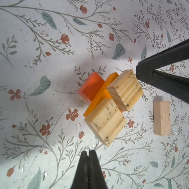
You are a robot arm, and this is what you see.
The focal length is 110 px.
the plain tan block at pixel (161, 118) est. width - 1.2 in.
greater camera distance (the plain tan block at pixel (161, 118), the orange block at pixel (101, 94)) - The plain tan block.
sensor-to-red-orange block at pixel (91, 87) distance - 5.0 in.
